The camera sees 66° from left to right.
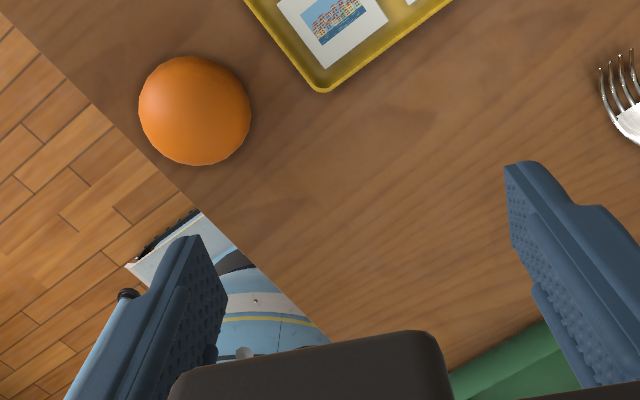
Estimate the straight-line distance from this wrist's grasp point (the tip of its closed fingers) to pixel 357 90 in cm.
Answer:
19.5

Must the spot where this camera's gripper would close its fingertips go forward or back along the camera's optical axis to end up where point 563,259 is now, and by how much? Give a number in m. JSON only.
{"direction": "back", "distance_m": 0.053}

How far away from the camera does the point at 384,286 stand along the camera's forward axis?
0.410 m

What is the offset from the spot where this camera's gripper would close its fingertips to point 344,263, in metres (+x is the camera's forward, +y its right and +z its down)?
(0.242, 0.009, 0.040)

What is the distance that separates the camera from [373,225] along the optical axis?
1.253 feet

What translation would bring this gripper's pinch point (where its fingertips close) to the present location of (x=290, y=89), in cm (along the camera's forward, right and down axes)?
(17.5, -3.1, -8.6)

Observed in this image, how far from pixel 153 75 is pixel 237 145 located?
0.069 m

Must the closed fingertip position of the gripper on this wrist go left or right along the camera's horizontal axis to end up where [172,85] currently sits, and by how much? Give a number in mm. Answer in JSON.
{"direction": "left", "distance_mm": 102}

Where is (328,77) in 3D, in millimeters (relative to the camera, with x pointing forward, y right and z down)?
(325, 6, -81)

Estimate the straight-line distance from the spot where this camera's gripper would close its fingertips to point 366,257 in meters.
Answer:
0.243

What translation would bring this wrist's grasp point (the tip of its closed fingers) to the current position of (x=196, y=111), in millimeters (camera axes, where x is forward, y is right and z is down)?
(148, -88, -67)

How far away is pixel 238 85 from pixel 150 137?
67mm

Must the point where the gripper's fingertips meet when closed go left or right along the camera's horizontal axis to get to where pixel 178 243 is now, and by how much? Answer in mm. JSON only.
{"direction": "left", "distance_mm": 55}

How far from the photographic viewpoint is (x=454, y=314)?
0.423 m

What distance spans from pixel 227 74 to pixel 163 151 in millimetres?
66

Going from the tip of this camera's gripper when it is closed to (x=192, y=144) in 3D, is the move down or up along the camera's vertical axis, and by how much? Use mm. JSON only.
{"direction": "up", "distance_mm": 47}

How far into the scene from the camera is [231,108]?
317mm

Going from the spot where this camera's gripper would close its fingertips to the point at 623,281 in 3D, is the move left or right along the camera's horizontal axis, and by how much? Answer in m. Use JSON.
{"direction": "right", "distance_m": 0.046}

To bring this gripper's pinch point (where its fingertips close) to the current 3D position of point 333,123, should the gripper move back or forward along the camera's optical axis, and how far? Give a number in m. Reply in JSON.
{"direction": "forward", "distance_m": 0.186}

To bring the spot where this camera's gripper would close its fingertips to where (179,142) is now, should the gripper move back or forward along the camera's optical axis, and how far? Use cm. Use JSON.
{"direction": "forward", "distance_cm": 15.7}
